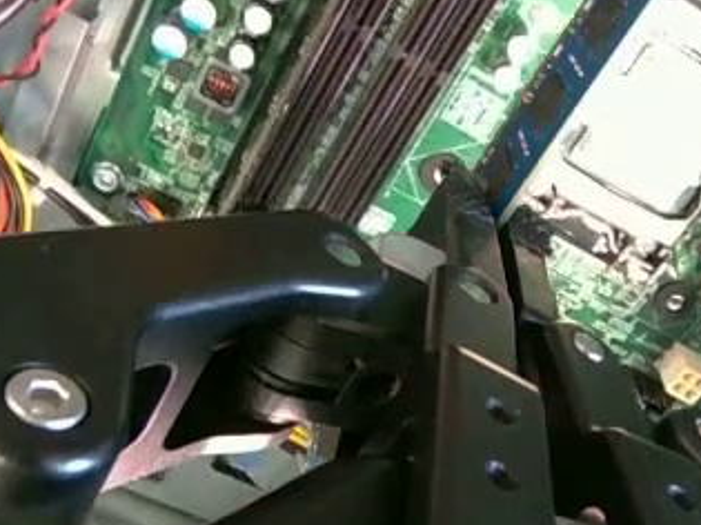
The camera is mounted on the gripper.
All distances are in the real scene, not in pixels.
The point at (553, 21) lies at a distance from the point at (499, 161) of about 4.9 cm.
The camera sees the point at (621, 466) at a depth of 9.3 cm.
Going straight from the point at (303, 239) to the point at (621, 466) covers 4.8 cm.
